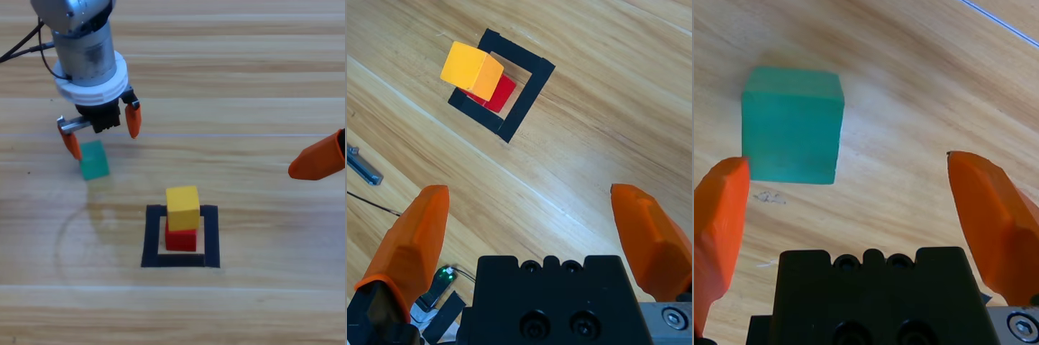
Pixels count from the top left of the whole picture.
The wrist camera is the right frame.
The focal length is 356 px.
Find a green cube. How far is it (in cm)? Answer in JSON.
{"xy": [791, 124], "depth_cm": 14.6}
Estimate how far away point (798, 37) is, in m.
0.166
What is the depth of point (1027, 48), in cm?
17.4
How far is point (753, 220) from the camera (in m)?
0.214
